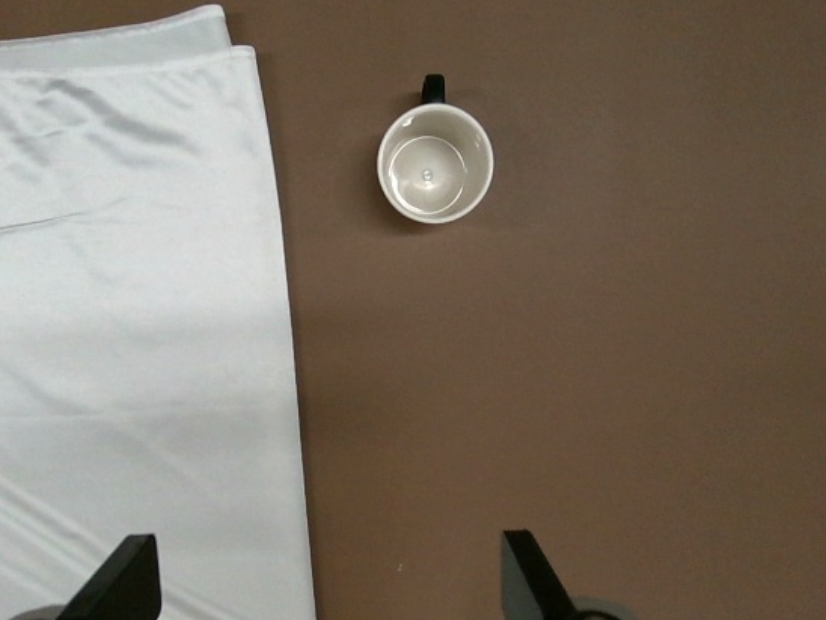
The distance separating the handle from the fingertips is 43cm.
